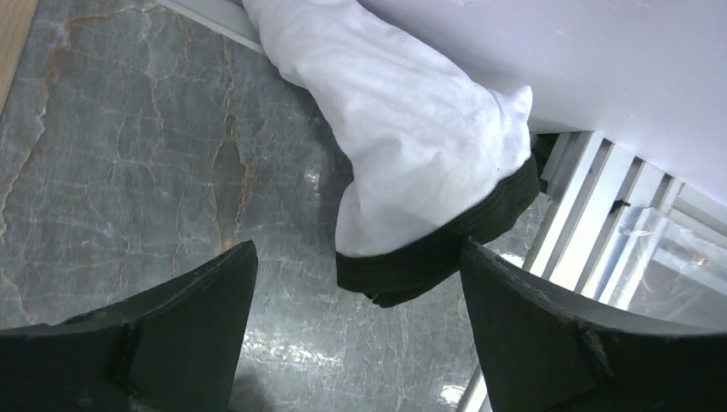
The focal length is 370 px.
Quick one: depth of the surface at column 509, row 67? 7.3 in
what depth is the surface at column 74, row 294 at 7.2 in
I want to know how far the surface at column 338, row 323 is from the camera. 8.6 in
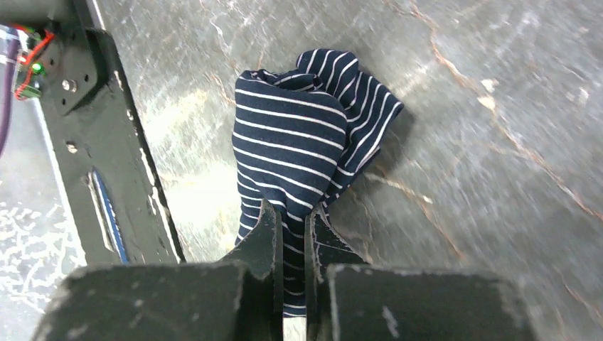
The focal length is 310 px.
Quick one: depth of the surface at column 302, row 322? 2.3 in
what depth is the surface at column 491, row 140 at 5.1 in
I want to know how far the surface at column 486, row 268 is from the camera. 5.3 in
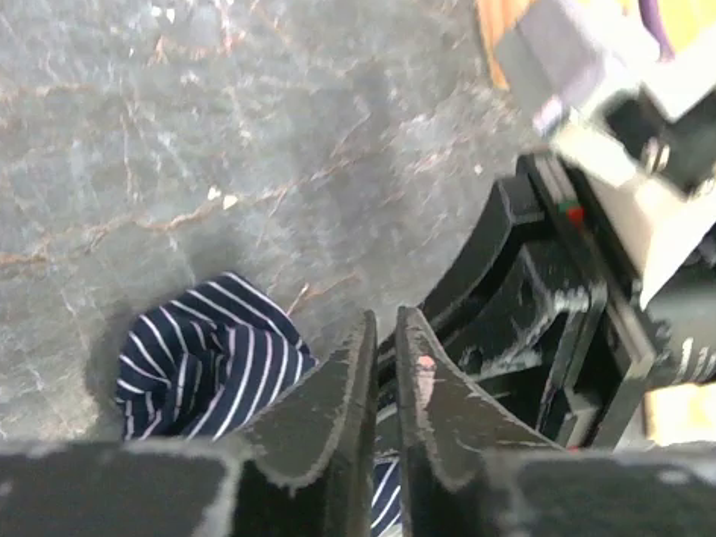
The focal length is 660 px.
Quick one: depth of the surface at column 525, row 343? 7.1 in
what depth is the surface at column 293, row 62 at 11.8 in
I want to know how far the surface at column 126, row 129 is from the camera. 9.7 in
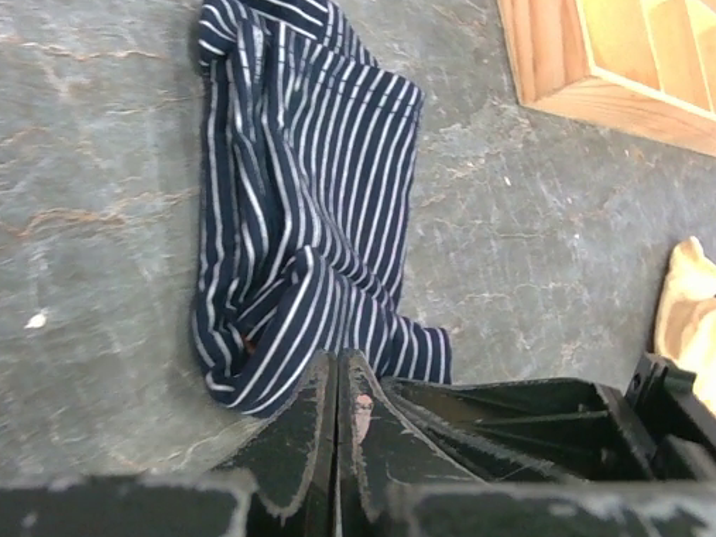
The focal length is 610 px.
Quick one: depth of the surface at column 550, row 19? 14.5 in
what depth is the surface at column 567, row 304 at 14.9 in
I want to know how far the surface at column 613, row 65 is from the camera. 17.8 in
